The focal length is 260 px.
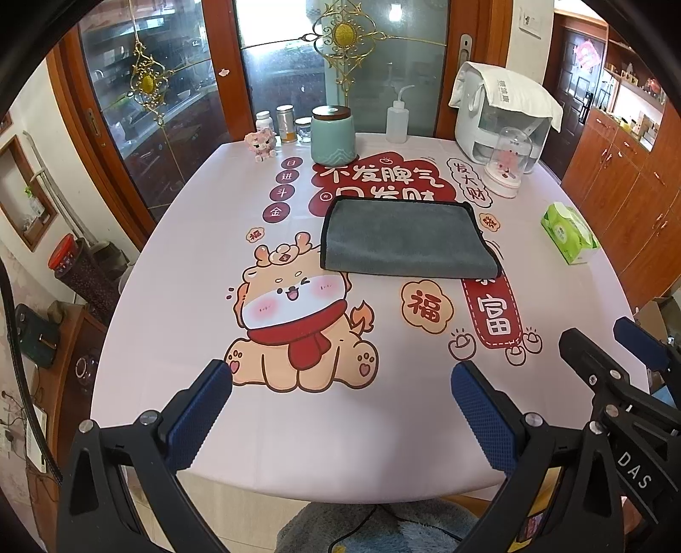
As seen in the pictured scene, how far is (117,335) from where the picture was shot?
0.347 metres

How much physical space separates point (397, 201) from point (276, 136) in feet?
1.599

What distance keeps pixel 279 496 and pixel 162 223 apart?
600 millimetres

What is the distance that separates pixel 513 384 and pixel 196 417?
1.239ft

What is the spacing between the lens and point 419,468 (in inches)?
9.65

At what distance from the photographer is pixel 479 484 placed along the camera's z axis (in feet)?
0.725

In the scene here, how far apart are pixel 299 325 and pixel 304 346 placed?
0.109 feet

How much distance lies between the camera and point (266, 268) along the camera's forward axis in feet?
1.362

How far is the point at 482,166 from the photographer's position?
1.980ft

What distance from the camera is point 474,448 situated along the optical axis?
0.819 ft

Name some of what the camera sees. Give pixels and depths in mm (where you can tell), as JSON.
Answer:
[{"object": "white appliance", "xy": [502, 111], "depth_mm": 455}, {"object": "green canister", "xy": [333, 136], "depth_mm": 513}, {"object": "pink printed table", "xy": [170, 340], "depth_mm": 344}, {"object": "pink toy", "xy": [261, 145], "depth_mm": 589}, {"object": "grey towel", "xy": [404, 238], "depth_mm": 425}, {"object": "glass dome", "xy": [509, 164]}]

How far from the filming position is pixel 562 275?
0.389m

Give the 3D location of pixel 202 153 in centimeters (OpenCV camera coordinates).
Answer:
(-53.9, -53.3, 83.6)

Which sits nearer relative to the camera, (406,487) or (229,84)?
(406,487)

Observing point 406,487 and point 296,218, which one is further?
point 296,218

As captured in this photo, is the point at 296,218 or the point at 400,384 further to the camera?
the point at 296,218

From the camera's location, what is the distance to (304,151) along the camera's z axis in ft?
2.102

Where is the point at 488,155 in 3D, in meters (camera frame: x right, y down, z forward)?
(0.416, -0.369, 0.569)
